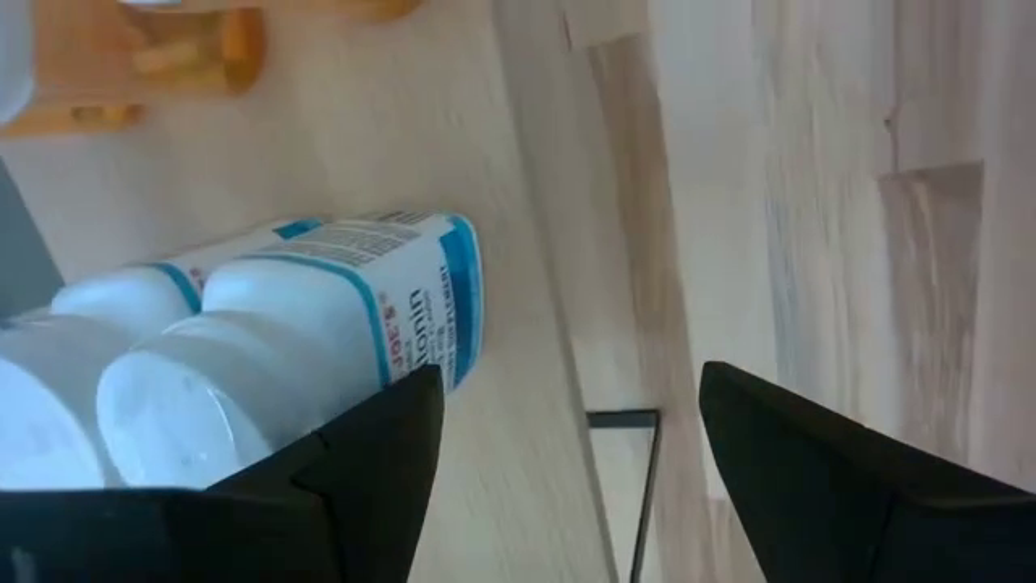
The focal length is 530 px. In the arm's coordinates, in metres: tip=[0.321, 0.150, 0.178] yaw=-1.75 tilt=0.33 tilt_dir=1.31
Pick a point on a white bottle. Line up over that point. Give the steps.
White bottle: pixel (347, 306)
Spot straight below the gripper: (656, 226)
Error right in the image: about -0.040 m
Error up in the image: about 0.020 m (measured parallel to the ground, though from here the point appears below the landing spot)
Image right, in the arm's axes = (cos(yaw), sin(yaw)) = (cos(-1.75), sin(-1.75)) = (-0.178, -0.984)
Image up, in the arm's axes = (-sin(yaw), cos(yaw)) = (0.984, -0.178)
Move = error right * image right + error up * image up = -0.040 * (-0.178, -0.984) + 0.020 * (0.984, -0.178) = (0.027, 0.036) m
Target = tip + move = (0.321, 0.150) + (0.027, 0.036) = (0.348, 0.186) m
Distance to move = sqrt(0.027^2 + 0.036^2) = 0.045 m
Lined up to begin with (within 0.02 m)? 0.045 >= 0.02, so no
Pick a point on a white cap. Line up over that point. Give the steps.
White cap: pixel (59, 350)
Spot straight below the gripper: (656, 226)
Error right in the image: about -0.083 m
Error up in the image: about 0.015 m (measured parallel to the ground, though from here the point appears below the landing spot)
Image right, in the arm's axes = (cos(yaw), sin(yaw)) = (cos(-1.75), sin(-1.75)) = (-0.178, -0.984)
Image up, in the arm's axes = (-sin(yaw), cos(yaw)) = (0.984, -0.178)
Move = error right * image right + error up * image up = -0.083 * (-0.178, -0.984) + 0.015 * (0.984, -0.178) = (0.030, 0.079) m
Target = tip + move = (0.321, 0.150) + (0.030, 0.079) = (0.351, 0.229) m
Distance to move = sqrt(0.030^2 + 0.079^2) = 0.085 m
Lined up to begin with (within 0.02 m)? 0.085 >= 0.02, so no
